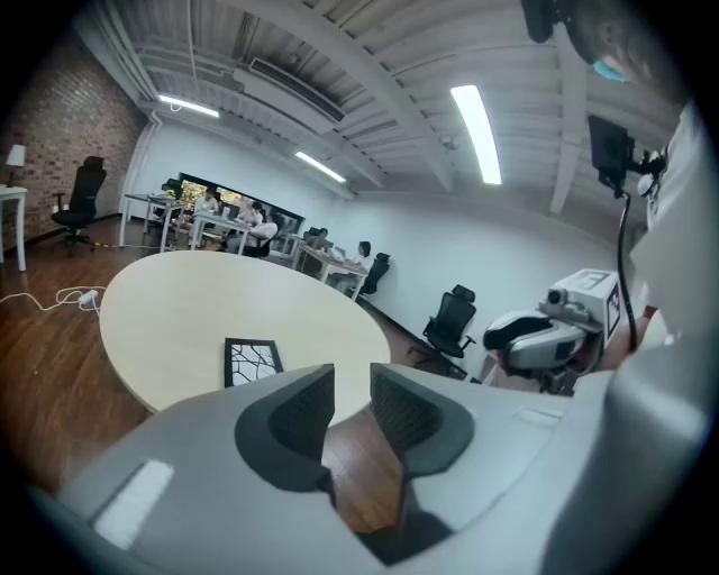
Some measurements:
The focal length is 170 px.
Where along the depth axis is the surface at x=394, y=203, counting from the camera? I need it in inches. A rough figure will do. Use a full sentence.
The camera sees the surface at x=394, y=203 at a depth of 113 inches.
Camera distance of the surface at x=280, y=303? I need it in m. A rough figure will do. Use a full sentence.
The surface at x=280, y=303 lies at roughly 0.53 metres from the camera.
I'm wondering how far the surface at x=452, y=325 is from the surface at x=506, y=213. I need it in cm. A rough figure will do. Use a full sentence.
The segment joining the surface at x=506, y=213 and the surface at x=452, y=325 has a length of 158 centimetres.
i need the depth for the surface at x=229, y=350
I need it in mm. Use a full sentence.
The z-distance from the camera to the surface at x=229, y=350 is 257 millimetres.
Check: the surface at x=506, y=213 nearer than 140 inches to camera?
Yes
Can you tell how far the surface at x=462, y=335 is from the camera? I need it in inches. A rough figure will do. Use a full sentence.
The depth of the surface at x=462, y=335 is 75 inches.
